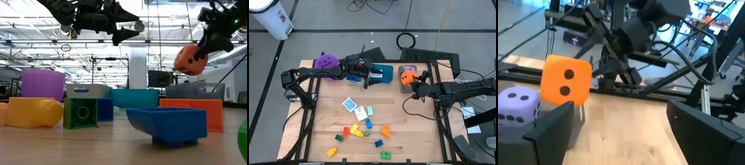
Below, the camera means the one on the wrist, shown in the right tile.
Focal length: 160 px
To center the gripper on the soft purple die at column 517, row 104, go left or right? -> left
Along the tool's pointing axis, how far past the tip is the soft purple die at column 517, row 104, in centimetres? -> 18.8
